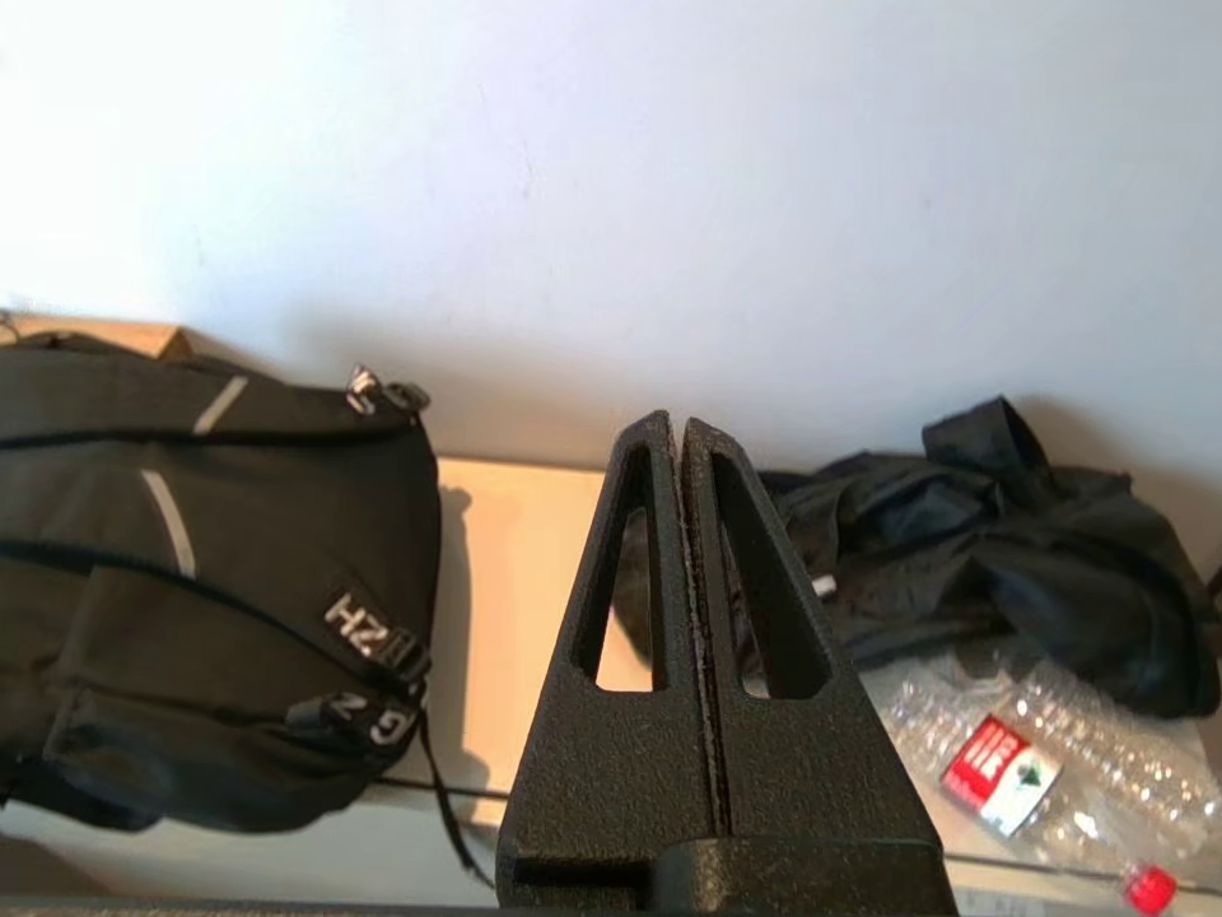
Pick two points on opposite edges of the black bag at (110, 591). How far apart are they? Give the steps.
Actual size ≈ 31.9 cm
Opposite edges: (82, 819), (139, 355)
Size in the image = sqrt((139 - 82)^2 + (819 - 355)^2) = 467 px
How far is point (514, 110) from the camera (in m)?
0.58
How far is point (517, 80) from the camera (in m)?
0.57
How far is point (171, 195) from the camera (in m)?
0.68
